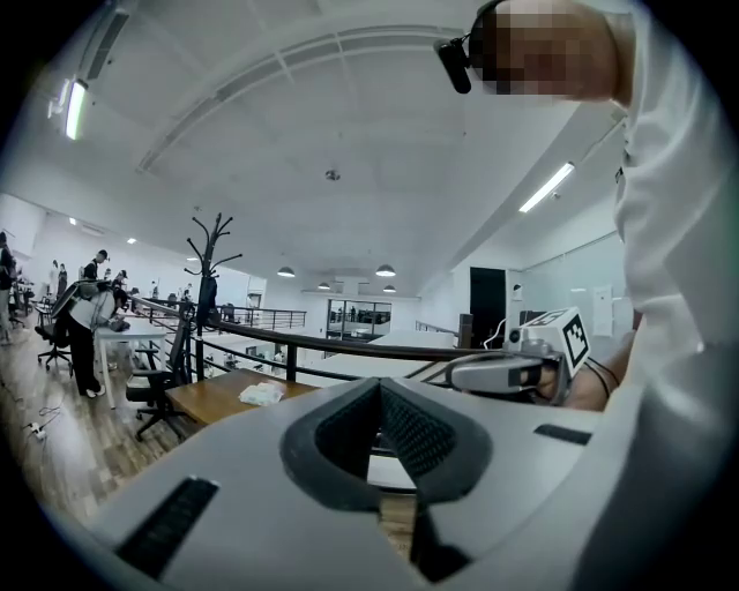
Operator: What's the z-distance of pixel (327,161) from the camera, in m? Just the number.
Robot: 2.310
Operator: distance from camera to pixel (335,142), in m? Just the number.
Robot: 1.957
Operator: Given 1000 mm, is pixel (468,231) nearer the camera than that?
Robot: no
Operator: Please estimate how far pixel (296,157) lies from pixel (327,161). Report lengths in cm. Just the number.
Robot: 52.3
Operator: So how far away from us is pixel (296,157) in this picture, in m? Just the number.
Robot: 2.234
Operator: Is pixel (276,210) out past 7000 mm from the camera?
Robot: no
